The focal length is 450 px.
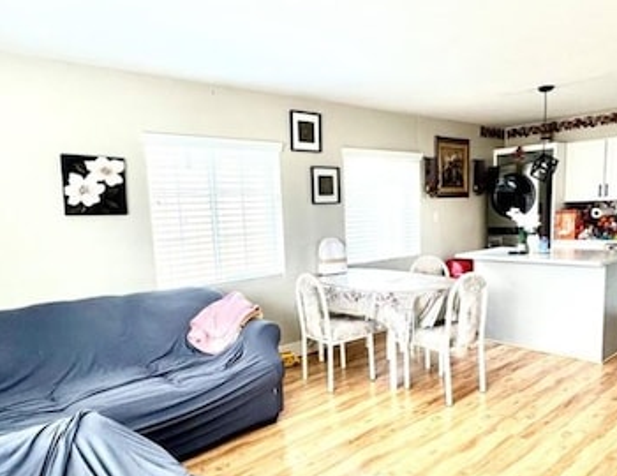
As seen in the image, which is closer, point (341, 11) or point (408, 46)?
point (341, 11)

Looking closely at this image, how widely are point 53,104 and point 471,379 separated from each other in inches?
143

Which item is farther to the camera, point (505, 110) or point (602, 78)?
point (505, 110)

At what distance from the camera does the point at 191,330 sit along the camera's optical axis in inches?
123

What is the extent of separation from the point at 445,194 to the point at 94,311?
4455mm

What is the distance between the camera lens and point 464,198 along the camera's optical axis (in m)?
6.22

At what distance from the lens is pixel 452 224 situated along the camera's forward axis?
6.08 m

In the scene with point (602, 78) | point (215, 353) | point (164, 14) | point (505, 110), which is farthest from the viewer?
point (505, 110)

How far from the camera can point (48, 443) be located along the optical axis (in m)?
1.54

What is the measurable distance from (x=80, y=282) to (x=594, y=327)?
4.09 meters

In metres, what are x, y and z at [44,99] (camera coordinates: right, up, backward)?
(-1.74, 0.89, -2.99)

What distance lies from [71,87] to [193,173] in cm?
102

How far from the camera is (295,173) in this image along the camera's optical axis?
4.34 meters

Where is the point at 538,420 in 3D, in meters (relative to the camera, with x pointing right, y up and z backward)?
(1.46, -1.17, -2.82)

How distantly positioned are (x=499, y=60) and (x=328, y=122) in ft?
5.40

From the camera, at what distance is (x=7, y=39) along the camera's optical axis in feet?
8.72

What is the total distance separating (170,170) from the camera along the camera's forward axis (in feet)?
11.7

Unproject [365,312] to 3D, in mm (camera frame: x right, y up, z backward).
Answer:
(437, -600, -3466)

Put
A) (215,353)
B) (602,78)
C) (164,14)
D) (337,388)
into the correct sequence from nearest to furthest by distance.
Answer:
(164,14) → (215,353) → (337,388) → (602,78)

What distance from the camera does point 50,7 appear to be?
230 centimetres

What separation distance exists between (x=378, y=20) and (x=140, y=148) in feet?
6.20

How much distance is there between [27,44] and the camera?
9.03 ft

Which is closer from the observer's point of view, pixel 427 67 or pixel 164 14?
pixel 164 14
